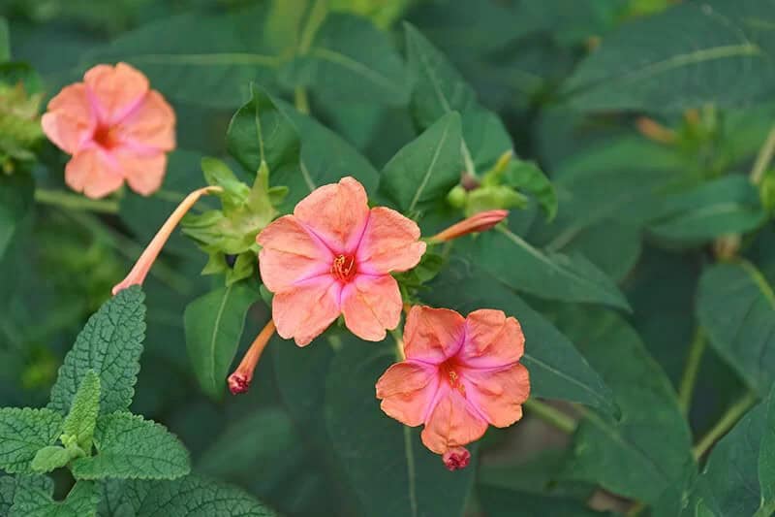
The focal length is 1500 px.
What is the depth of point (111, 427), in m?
0.310
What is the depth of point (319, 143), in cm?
35.7
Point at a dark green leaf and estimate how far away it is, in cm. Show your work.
Location: (106, 354)
Edge pixels: (66, 413), (140, 289)
Apparent size = √((140 - 66)² + (413 - 289)²) = 144 px
Actual size ≈ 3.1 cm
Distance from the camera = focal length · actual size / apparent size = 1500 · 3.1 / 144 = 32.3 cm
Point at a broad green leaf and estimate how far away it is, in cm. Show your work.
Location: (639, 419)
Edge pixels: (601, 310), (649, 502)
Apparent size = √((649 - 601)² + (502 - 310)²) = 198 px
Actual size ≈ 5.1 cm
Distance from the camera = focal length · actual size / apparent size = 1500 · 5.1 / 198 = 38.6 cm
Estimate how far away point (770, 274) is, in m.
0.408
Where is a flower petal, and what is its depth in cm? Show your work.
Location: (290, 254)
Edge pixels: (256, 241), (330, 266)
Apparent size = √((330 - 256)² + (266 - 241)²) = 78 px
Actual size ≈ 1.6 cm
Distance from the camera = focal length · actual size / apparent size = 1500 · 1.6 / 78 = 30.8 cm
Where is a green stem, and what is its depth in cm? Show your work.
Location: (692, 370)
Edge pixels: (684, 415), (701, 329)
Apparent size = √((701 - 684)² + (415 - 329)²) = 88 px
Actual size ≈ 2.5 cm
Distance from the camera = focal length · actual size / apparent size = 1500 · 2.5 / 88 = 42.6 cm
